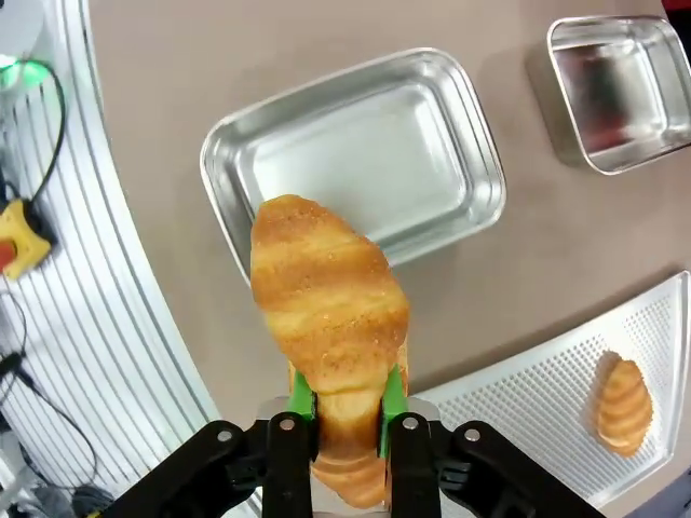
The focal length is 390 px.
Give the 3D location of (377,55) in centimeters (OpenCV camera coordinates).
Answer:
(2.4, -16.5, 27.7)

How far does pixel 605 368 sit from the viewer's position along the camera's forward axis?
343 mm

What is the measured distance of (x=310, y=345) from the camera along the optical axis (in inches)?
4.40

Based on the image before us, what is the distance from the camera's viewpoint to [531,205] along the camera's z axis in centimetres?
30.6

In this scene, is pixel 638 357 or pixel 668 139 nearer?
pixel 668 139

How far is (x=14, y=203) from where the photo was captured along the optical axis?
1.187ft

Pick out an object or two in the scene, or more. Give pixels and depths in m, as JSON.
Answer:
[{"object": "croissant", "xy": [329, 302], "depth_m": 0.114}, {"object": "table", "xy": [323, 42], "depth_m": 0.273}]

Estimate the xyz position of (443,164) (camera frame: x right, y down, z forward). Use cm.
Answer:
(7.4, -7.8, 28.9)

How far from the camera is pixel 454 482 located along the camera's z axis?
0.304 feet

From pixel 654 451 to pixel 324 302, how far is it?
0.57 metres

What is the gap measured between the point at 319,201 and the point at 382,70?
0.353ft

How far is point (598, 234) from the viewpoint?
1.032ft

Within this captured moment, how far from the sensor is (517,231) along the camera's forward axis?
1.017 ft

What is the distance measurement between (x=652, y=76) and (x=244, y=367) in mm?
492

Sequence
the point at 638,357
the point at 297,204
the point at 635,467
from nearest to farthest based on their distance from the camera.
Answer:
the point at 297,204 → the point at 638,357 → the point at 635,467

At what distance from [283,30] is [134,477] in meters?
0.65

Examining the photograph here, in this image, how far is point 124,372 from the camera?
0.47 meters

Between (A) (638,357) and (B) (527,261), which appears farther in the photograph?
(A) (638,357)
